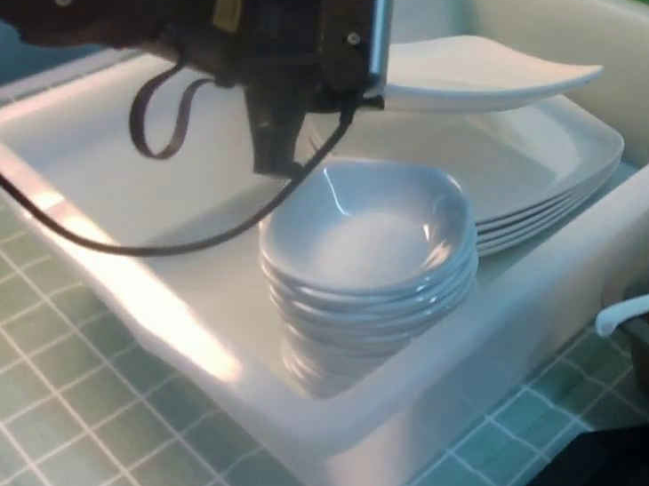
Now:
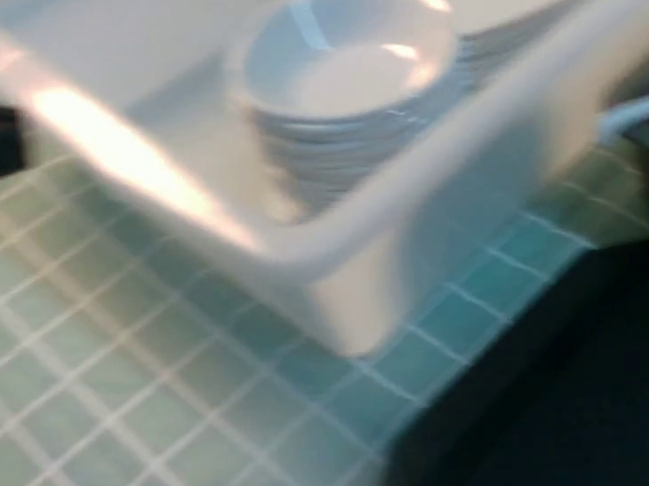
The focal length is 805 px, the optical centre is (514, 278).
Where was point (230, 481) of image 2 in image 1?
out of view
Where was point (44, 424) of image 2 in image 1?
out of view
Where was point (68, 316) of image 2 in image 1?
[68, 446]
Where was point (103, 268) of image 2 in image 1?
[108, 400]
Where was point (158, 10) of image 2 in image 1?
[195, 155]
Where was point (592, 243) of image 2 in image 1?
[587, 423]
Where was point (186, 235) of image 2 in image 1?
[209, 391]
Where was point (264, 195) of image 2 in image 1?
[274, 340]
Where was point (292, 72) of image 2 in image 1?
[324, 241]
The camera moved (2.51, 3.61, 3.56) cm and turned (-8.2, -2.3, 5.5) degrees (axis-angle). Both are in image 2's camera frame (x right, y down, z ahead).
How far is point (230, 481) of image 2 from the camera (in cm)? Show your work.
Same point in image 1: out of view, so can't triangulate
Estimated depth: about 45.6 cm
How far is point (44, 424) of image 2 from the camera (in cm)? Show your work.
Same point in image 1: out of view, so can't triangulate
Estimated depth: about 48.7 cm
